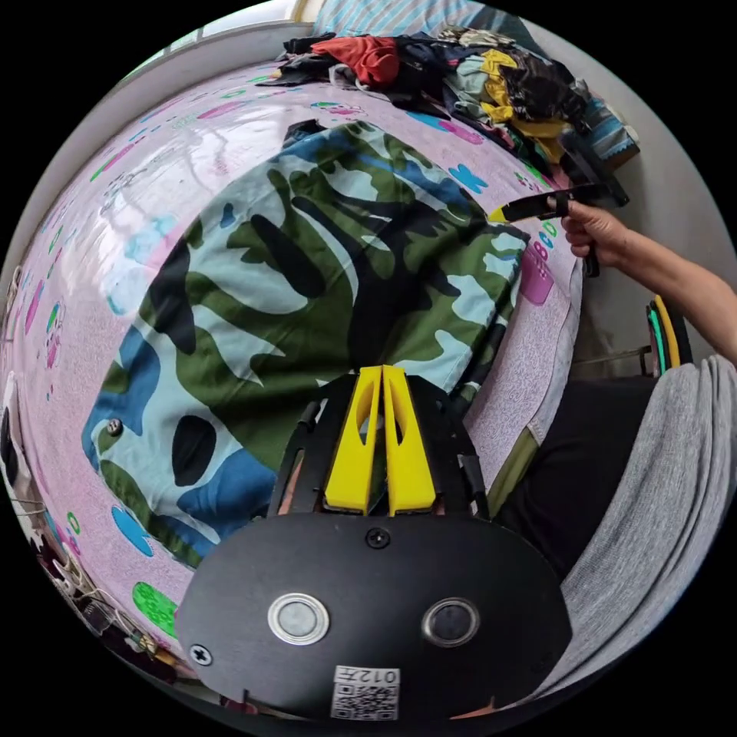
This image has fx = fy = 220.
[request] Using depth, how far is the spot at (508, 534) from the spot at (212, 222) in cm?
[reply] 26.3
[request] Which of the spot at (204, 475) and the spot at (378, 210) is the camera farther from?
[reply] spot at (378, 210)
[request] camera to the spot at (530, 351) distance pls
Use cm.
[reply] 25.5
